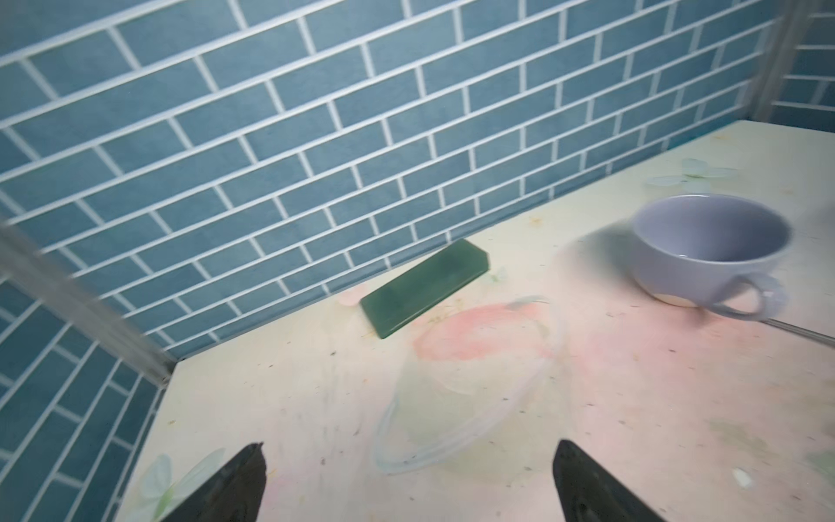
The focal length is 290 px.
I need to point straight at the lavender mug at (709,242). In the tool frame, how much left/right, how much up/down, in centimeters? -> Right: 34.1 centimeters, down: 2.2 centimeters.
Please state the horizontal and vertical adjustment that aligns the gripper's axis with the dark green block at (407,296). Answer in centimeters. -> Right: 0.3 centimeters, down: 12.6 centimeters.
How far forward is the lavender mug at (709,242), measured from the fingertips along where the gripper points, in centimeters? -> 24.4 centimeters.
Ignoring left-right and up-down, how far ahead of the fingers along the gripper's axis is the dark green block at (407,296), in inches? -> 12.4 inches.
